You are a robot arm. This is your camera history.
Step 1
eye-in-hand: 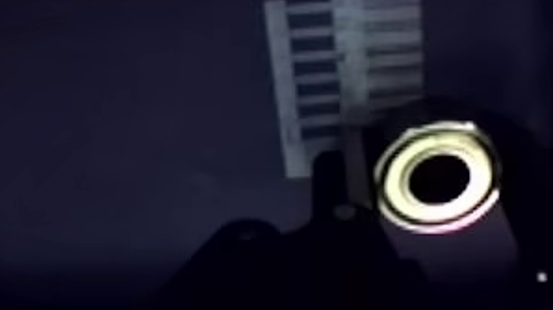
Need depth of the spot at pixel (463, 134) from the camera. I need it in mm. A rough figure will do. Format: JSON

{"estimate_mm": 169}

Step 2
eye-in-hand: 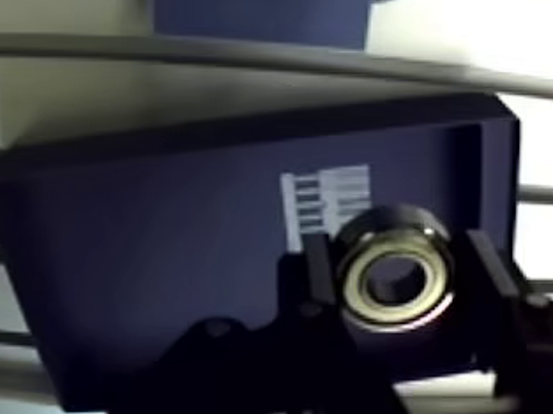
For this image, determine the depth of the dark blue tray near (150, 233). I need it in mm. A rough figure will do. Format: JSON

{"estimate_mm": 288}

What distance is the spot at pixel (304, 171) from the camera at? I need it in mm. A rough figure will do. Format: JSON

{"estimate_mm": 276}

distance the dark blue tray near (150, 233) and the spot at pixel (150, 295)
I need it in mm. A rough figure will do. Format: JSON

{"estimate_mm": 32}

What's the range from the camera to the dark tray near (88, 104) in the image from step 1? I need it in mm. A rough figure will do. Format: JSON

{"estimate_mm": 177}

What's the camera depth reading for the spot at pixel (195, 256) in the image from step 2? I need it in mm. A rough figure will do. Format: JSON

{"estimate_mm": 294}

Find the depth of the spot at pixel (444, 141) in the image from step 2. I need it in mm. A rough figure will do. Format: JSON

{"estimate_mm": 271}

